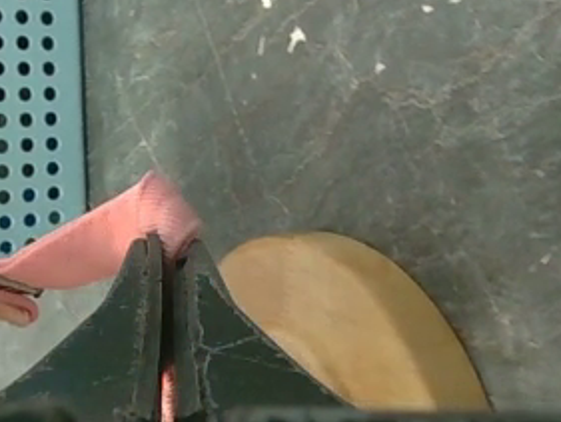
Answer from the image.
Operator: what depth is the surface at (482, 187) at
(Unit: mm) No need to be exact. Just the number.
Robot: 231
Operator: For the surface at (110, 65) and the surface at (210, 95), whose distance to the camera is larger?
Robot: surface at (110, 65)
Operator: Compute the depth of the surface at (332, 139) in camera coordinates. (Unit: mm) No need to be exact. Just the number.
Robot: 282
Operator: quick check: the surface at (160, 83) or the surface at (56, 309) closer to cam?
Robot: surface at (160, 83)
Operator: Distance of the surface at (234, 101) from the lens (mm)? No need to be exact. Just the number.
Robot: 331
